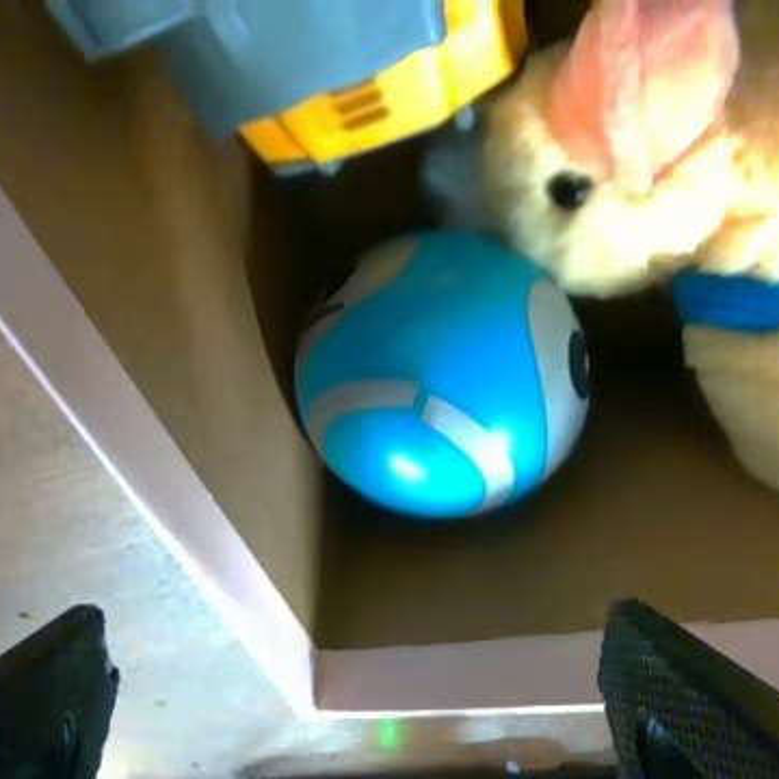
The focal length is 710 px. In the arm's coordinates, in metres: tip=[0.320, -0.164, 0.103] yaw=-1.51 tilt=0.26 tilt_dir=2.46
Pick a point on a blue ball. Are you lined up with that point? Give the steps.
Blue ball: pixel (442, 375)
Spot straight below the gripper: (398, 457)
Gap right in the picture ≈ 0.006 m
Gap up in the picture ≈ 0.014 m
Picture right, in the arm's axes = (cos(yaw), sin(yaw)) = (cos(-1.51), sin(-1.51)) = (0.061, -0.998)
Picture up, in the arm's axes = (-sin(yaw), cos(yaw)) = (0.998, 0.061)
Move = gap right · picture right + gap up · picture up = 0.006 · (0.061, -0.998) + 0.014 · (0.998, 0.061) = (0.014, -0.005) m
New position = tip + move = (0.320, -0.164) + (0.014, -0.005) = (0.334, -0.169) m
Length of the move = √(0.014² + (-0.005)²) = 0.015 m
Lined up (within 0.02 m)? 0.015 < 0.02, so yes
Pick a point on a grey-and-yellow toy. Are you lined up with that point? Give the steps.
Grey-and-yellow toy: pixel (299, 68)
Spot straight below the gripper: (398, 457)
Gap right in the picture ≈ -0.015 m
Gap up in the picture ≈ 0.063 m
Picture right, in the arm's axes = (cos(yaw), sin(yaw)) = (cos(-1.51), sin(-1.51)) = (0.061, -0.998)
Picture up, in the arm's axes = (-sin(yaw), cos(yaw)) = (0.998, 0.061)
Move = gap right · picture right + gap up · picture up = -0.015 · (0.061, -0.998) + 0.063 · (0.998, 0.061) = (0.062, 0.019) m
New position = tip + move = (0.320, -0.164) + (0.062, 0.019) = (0.382, -0.145) m
Length of the move = √(0.062² + 0.019²) = 0.065 m
Lined up (within 0.02 m)? 0.065 ≥ 0.02, so no
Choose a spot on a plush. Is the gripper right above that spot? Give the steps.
Plush: pixel (773, 174)
Spot straight below the gripper: (398, 457)
Gap right in the picture ≈ 0.054 m
Gap up in the picture ≈ 0.047 m
Picture right, in the arm's axes = (cos(yaw), sin(yaw)) = (cos(-1.51), sin(-1.51)) = (0.061, -0.998)
Picture up, in the arm's axes = (-sin(yaw), cos(yaw)) = (0.998, 0.061)
Move = gap right · picture right + gap up · picture up = 0.054 · (0.061, -0.998) + 0.047 · (0.998, 0.061) = (0.050, -0.051) m
New position = tip + move = (0.320, -0.164) + (0.050, -0.051) = (0.370, -0.215) m
Length of the move = √(0.050² + (-0.051)²) = 0.071 m
Lined up (within 0.02 m)? 0.071 ≥ 0.02, so no
